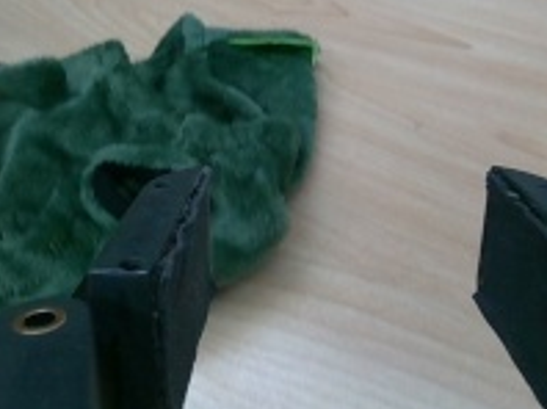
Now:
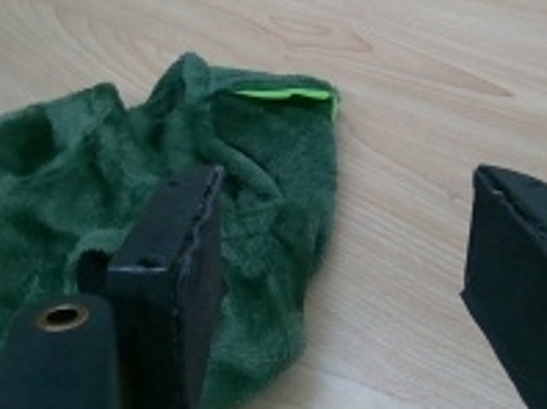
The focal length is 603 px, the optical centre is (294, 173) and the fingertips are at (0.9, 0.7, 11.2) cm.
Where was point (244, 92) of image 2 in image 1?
[236, 41]
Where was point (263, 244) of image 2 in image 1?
[252, 151]
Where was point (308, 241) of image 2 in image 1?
[290, 150]
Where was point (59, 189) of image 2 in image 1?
[74, 120]
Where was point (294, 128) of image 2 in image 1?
[279, 68]
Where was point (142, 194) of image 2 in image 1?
[147, 127]
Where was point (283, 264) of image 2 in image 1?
[269, 161]
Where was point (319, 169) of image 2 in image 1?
[301, 101]
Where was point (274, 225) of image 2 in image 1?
[262, 136]
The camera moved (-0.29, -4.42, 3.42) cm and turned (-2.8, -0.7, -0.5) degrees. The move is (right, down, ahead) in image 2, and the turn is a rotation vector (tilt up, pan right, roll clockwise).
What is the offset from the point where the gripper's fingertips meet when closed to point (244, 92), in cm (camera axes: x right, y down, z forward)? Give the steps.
Same point in image 1: (236, 41)
Lens distortion: small
Corrected for the turn = (236, 41) rotated by (2.8, 0.7, 0.5) degrees = (244, 9)
Shift in y = 9 − 92 = -83 px
Pixels from centre = 9 − 173 = -164 px
Depth = (focal length × move down − pixels from centre × move ahead) / shift = (603 × (-4.42) − (-164) × 3.42) / (-83) = (-2665.26 − (-560.88)) / (-83) = -2104.38 / (-83) = 25.4 cm
Right of the camera = (x − centre x) × depth / focal length = (244 − 294) × 25.4 / 603 = -2.1 cm
Down from the camera = (y − centre y) × depth / focal length = (92 − 173) × 25.4 / 603 = -3.4 cm
Offset = (right, down, depth) − fingertips = (-2.1, -3.4, 25.4) − (0.9, 0.7, 11.2) = (-3.0, -4.1, 14.2) cm
Between the fingers? no
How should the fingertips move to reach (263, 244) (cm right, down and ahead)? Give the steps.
Same point in image 1: (252, 151)
Lens distortion: small
Corrected for the turn = (252, 151) rotated by (2.8, 0.7, 0.5) degrees = (260, 121)
Shift in y = 121 − 244 = -123 px
Pixels from centre = 121 − 173 = -52 px
Depth = (focal length × move down − pixels from centre × move ahead) / shift = (603 × (-4.42) − (-52) × 3.42) / (-123) = (-2665.26 − (-177.84)) / (-123) = -2487.42 / (-123) = 20.2 cm
Right of the camera = (x − centre x) × depth / focal length = (263 − 294) × 20.2 / 603 = -1.0 cm
Down from the camera = (y − centre y) × depth / focal length = (244 − 173) × 20.2 / 603 = 2.4 cm
Offset = (right, down, depth) − fingertips = (-1.0, 2.4, 20.2) − (0.9, 0.7, 11.2) = (-1.9, 1.7, 9.0) cm
Between the fingers? no
